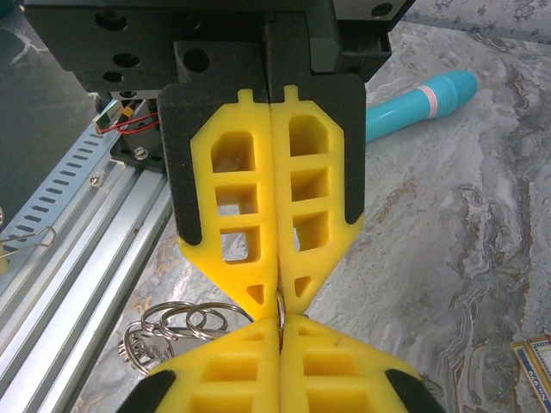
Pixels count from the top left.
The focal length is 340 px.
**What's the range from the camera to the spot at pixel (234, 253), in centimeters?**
roughly 29.5 centimeters

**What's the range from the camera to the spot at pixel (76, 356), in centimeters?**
roughly 24.9 centimeters

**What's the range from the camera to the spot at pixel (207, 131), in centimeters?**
roughly 8.0 centimeters

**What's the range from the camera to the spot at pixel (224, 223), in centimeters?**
roughly 8.5 centimeters

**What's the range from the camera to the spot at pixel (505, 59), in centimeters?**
roughly 45.9 centimeters

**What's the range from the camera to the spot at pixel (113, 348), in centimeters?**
roughly 25.0 centimeters

